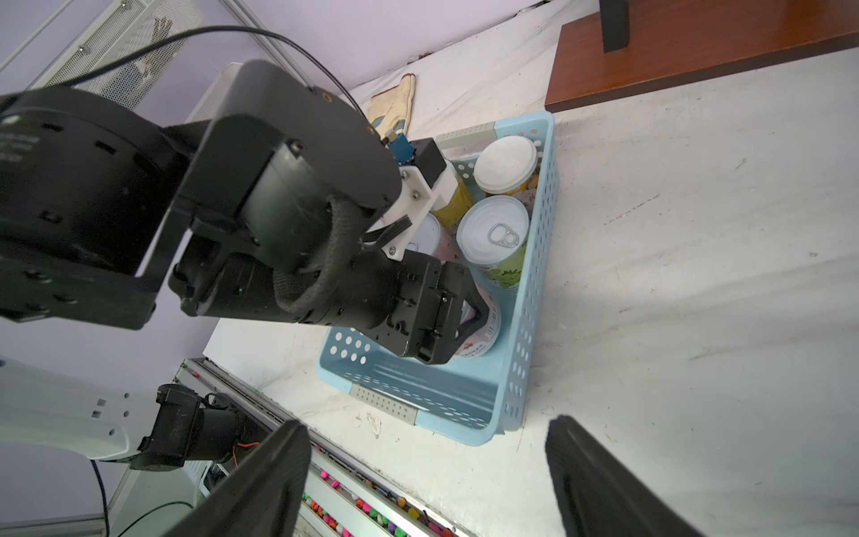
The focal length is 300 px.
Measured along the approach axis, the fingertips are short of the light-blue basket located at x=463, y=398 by 157 millimetres.
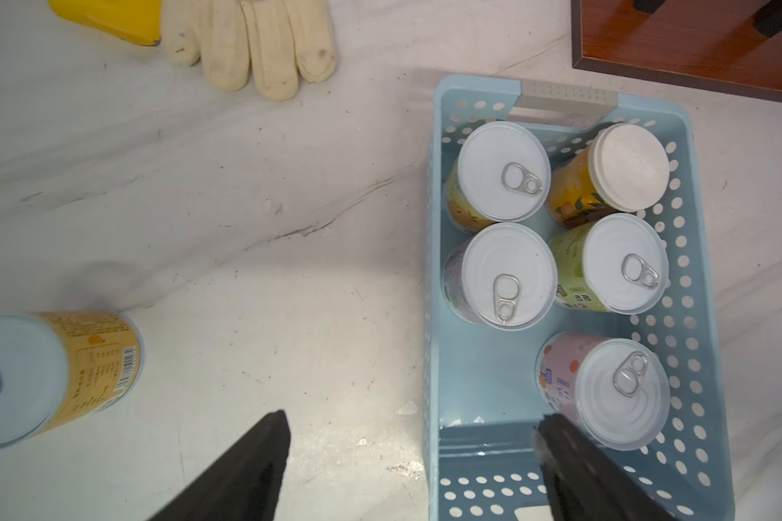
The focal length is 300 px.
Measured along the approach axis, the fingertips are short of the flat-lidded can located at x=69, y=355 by 74 millimetres.
